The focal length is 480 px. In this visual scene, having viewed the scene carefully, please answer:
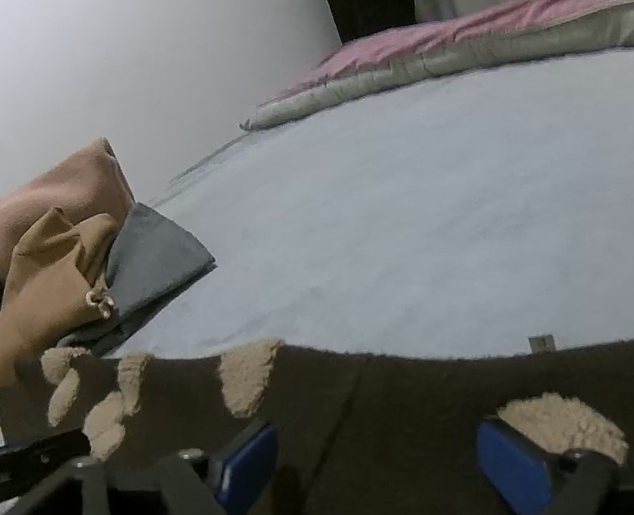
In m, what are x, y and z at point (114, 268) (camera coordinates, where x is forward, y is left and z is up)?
(0.478, 0.213, -0.007)

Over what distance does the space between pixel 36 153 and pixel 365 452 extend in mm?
1822

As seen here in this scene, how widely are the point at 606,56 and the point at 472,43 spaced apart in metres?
0.275

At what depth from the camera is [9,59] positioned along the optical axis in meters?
1.442

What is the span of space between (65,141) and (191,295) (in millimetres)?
1557

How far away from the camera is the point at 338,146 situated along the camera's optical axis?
2.221 ft

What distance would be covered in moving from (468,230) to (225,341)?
16.9cm

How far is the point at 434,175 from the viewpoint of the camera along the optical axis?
406 mm

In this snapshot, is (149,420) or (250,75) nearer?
(149,420)

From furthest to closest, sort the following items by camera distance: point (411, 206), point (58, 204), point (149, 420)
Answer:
point (58, 204), point (411, 206), point (149, 420)

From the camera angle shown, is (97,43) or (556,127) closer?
(556,127)

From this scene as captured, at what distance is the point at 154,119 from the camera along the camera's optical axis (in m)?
1.845

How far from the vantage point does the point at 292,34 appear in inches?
87.79

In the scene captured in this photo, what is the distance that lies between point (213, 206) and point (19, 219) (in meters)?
0.277

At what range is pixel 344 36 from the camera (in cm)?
233.2

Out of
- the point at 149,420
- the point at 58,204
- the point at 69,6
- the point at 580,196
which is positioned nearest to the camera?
the point at 149,420

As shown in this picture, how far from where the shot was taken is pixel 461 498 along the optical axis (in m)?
0.121

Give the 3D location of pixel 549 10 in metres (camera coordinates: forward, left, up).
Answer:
(0.688, -0.377, 0.441)

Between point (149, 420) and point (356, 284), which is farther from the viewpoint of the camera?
point (356, 284)

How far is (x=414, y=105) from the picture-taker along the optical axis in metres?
0.723

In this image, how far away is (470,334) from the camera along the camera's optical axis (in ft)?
0.672

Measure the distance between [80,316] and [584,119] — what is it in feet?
1.570

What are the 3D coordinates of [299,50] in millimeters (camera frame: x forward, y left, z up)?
(2254, 112, 1025)
